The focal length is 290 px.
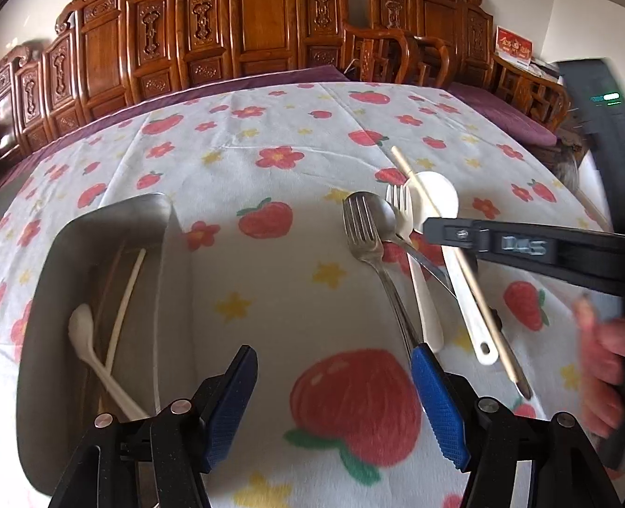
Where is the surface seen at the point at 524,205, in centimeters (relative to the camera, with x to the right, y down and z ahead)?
(26.2, -6.7, 28.3)

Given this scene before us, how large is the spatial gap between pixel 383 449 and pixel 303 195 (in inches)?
8.81

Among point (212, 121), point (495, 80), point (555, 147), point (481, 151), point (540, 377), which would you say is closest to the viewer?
point (540, 377)

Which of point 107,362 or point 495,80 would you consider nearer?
point 107,362

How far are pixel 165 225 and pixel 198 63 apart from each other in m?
1.086

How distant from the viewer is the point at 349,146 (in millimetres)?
339

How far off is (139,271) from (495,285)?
0.300 meters

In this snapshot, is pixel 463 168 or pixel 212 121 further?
pixel 212 121

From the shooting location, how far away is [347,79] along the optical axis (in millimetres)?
887

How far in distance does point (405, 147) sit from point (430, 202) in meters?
0.145

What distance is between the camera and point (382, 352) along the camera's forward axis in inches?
6.74

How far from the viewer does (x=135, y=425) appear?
2.59 inches

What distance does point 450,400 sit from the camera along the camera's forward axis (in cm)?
6.7

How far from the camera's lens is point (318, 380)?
160 mm

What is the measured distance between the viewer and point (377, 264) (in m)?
0.217

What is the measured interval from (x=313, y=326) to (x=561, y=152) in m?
1.723

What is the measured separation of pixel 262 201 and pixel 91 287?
18.3 centimetres

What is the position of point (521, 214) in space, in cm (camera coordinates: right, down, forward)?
(24.4, -5.2, 27.0)

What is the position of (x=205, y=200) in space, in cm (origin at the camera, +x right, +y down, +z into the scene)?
(-10.7, -5.4, 26.9)

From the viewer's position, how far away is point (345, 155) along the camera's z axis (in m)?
0.324

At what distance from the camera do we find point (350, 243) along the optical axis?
0.231 metres

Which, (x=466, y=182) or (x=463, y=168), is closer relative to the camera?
(x=466, y=182)

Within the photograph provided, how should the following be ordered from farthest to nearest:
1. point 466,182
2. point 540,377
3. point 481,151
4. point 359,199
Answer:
1. point 481,151
2. point 466,182
3. point 359,199
4. point 540,377
